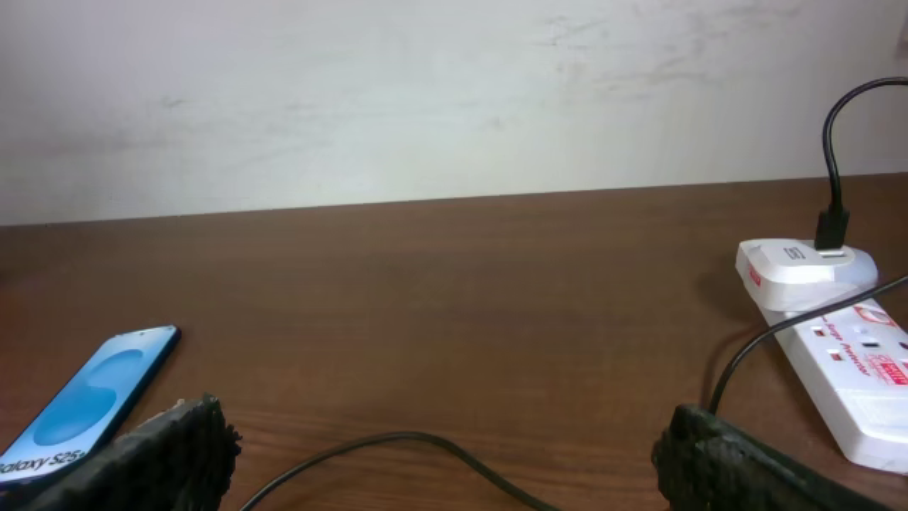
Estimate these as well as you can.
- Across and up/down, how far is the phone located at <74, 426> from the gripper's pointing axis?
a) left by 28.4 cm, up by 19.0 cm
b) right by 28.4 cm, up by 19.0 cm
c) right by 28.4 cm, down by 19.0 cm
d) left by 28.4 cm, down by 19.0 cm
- d) left by 28.4 cm, down by 19.0 cm
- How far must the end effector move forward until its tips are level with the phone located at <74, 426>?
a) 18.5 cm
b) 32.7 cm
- a) 18.5 cm
